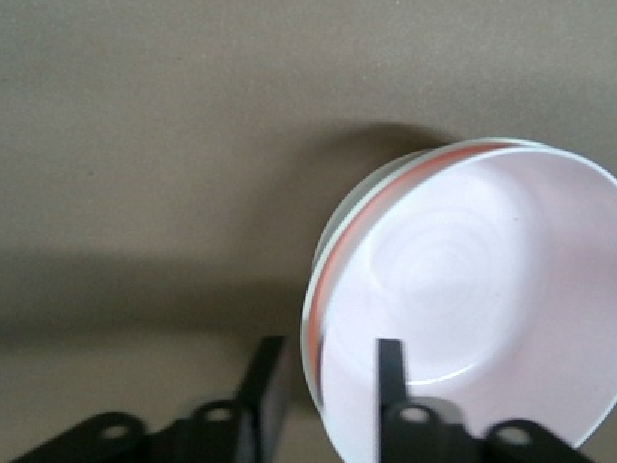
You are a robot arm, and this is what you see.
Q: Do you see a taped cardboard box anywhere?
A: nope
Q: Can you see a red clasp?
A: nope
Q: At which pixel can you see a pink bowl, and how far away, in centimeters?
A: x=496, y=291, 21.6 centimeters
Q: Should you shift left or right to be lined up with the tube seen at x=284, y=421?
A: I can't find the tube in this picture.
